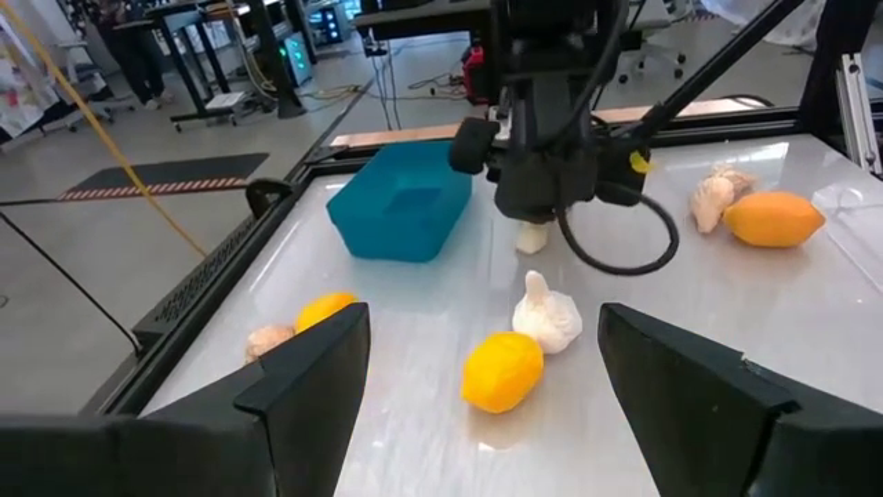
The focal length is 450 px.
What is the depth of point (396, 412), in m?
0.342
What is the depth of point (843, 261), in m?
0.396
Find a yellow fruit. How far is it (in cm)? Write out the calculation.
Pixel: (504, 365)
Endpoints: (470, 402), (533, 340)
Apparent size = √((533 − 470)² + (402 − 340)²) = 88 px
Physical size ≈ 6.4 cm
Distance from the camera = focal length × physical size / apparent size = 450 × 6.4 / 88 = 32.7 cm
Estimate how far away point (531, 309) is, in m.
0.357
